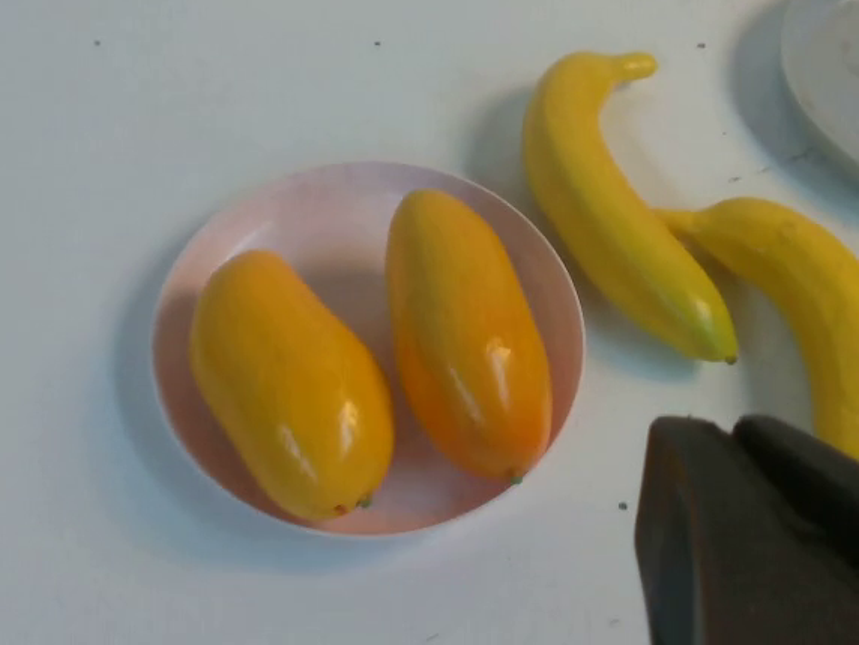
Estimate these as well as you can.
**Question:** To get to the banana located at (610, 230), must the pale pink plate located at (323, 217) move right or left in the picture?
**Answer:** right

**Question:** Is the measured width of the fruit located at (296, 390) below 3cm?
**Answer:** nope

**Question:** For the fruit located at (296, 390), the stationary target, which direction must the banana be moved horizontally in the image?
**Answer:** left

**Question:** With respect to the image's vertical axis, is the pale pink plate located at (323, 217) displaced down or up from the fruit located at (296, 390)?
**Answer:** up

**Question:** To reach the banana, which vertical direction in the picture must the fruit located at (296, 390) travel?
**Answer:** up

